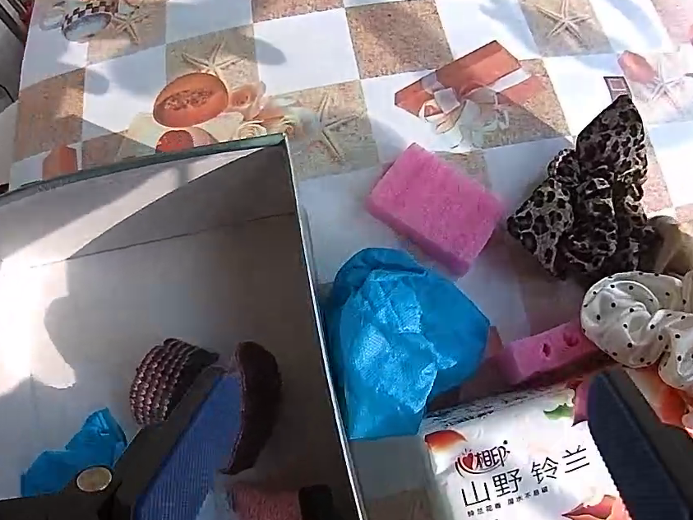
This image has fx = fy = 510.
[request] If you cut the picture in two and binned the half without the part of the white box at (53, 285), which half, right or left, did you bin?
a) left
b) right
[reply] b) right
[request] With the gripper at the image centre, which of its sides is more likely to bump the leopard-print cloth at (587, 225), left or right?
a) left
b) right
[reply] b) right
